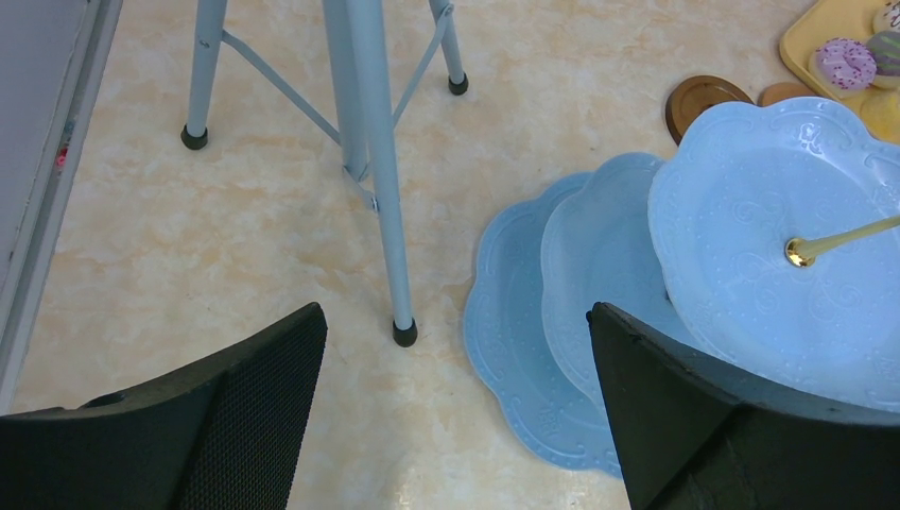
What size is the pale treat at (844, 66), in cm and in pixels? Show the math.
Actual span ≈ 6.6 cm
Edges: (825, 44), (863, 89)
Apparent span = √((863 - 825)² + (89 - 44)²) = 59 px
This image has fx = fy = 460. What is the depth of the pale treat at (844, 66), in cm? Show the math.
Depth = focal length · actual span / apparent span = 460 · 6.6 / 59 = 51.5 cm
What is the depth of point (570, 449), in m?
0.359
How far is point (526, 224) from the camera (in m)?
0.409
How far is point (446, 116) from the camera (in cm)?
44.3
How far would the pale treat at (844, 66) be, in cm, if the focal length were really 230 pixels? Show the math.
Depth = focal length · actual span / apparent span = 230 · 6.6 / 59 = 25.7 cm
